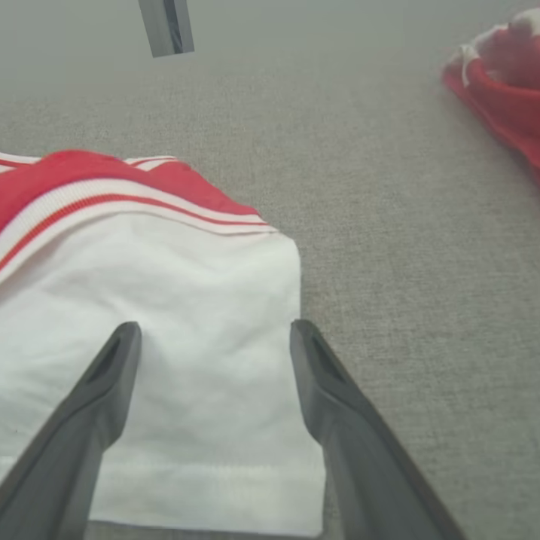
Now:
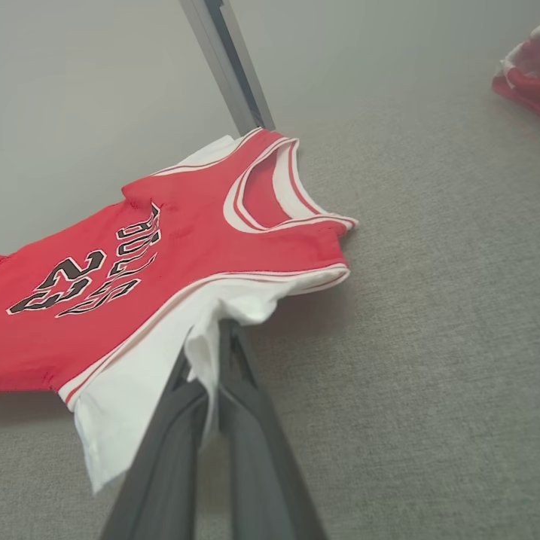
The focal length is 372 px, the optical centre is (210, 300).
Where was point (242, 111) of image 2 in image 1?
[160, 20]
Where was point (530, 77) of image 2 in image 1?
[491, 77]
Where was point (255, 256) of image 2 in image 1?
hidden
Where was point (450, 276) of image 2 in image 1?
[343, 337]
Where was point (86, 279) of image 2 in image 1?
out of view
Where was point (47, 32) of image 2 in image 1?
out of view
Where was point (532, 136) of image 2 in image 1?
[475, 156]
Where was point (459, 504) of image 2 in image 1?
out of view
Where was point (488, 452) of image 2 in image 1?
out of view
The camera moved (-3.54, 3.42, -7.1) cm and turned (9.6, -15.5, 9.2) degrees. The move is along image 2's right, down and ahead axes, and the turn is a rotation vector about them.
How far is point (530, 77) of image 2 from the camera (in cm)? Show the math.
In image 1: (491, 77)
Lens distortion: too large to triangulate
Estimated depth ≈ 22.1 cm
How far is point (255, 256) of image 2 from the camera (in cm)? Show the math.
In image 1: hidden, so can't triangulate
Estimated depth ≈ 21.6 cm
